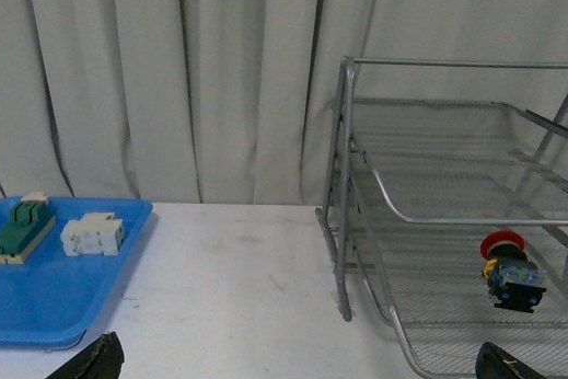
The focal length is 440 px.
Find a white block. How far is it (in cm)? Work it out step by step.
Position in the image: (91, 234)
Edge pixels: (61, 233), (125, 233)
Size in the image = 125 - 61 = 64 px
True size: about 8.3 cm
Distance = focal length * true size / size in the image = 440 * 8.3 / 64 = 57.1 cm
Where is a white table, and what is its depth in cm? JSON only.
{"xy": [232, 340], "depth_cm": 46.7}
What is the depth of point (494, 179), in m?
0.681
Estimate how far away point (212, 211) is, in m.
0.727
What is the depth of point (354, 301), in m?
0.526
